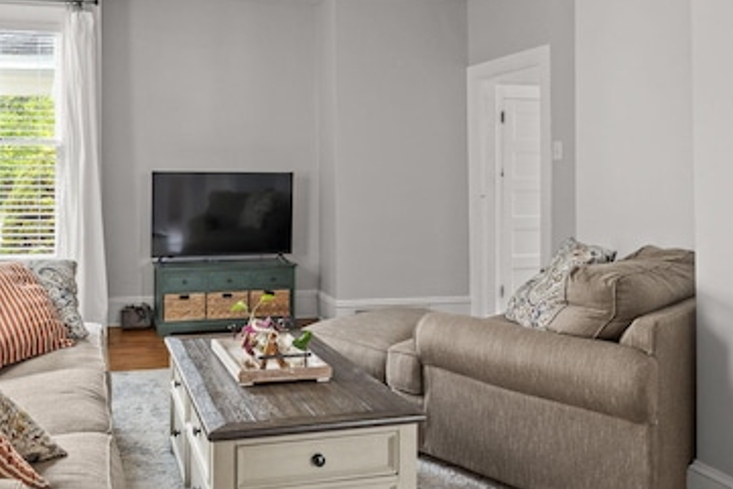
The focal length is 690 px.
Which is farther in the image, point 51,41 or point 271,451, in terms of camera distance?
point 51,41

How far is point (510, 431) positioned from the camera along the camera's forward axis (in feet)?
8.99

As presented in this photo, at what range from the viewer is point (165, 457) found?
2967 millimetres

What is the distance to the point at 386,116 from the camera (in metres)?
5.68

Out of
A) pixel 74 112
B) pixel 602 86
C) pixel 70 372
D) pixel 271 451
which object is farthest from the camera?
pixel 74 112

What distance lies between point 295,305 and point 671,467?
3513mm

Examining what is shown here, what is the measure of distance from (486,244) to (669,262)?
112 inches

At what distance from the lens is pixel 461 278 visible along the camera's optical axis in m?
6.01

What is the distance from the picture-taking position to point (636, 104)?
11.9 ft

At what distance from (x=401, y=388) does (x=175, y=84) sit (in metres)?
3.47

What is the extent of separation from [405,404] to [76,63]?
3708 mm

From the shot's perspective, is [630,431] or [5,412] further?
[630,431]

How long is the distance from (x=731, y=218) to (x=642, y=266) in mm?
372

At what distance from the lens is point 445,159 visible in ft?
19.3

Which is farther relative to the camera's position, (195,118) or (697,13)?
(195,118)

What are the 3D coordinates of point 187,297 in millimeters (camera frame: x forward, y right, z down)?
(5198, -1364, 402)

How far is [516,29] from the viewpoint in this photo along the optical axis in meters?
5.19

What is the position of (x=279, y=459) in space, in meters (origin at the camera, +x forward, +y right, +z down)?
(2.00, -0.25, 0.60)

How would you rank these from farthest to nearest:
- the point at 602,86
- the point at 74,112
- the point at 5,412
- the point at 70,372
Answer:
the point at 74,112 > the point at 602,86 > the point at 70,372 > the point at 5,412

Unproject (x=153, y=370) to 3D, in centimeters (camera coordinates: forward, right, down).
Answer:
(424, -132, 78)

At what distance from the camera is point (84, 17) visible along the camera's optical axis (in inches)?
181

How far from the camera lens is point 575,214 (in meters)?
4.19

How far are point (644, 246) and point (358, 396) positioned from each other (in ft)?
6.48
